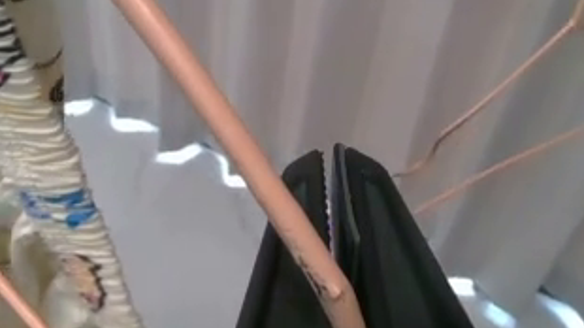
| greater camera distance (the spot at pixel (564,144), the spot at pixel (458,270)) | the spot at pixel (458,270) |
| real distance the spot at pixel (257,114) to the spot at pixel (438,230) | 0.49 m |
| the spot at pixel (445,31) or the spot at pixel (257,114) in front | the spot at pixel (445,31) |
